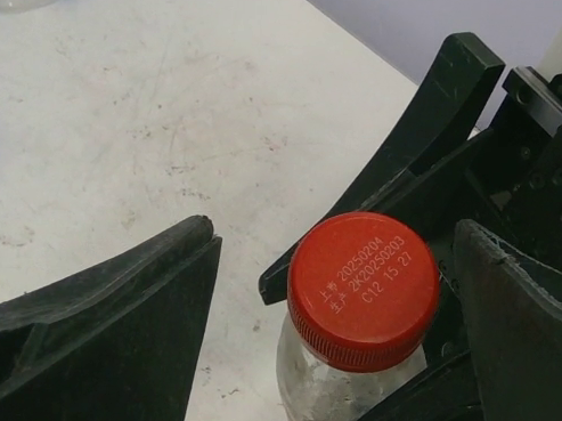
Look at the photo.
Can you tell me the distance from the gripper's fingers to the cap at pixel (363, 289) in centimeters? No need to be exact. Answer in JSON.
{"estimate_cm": 3}
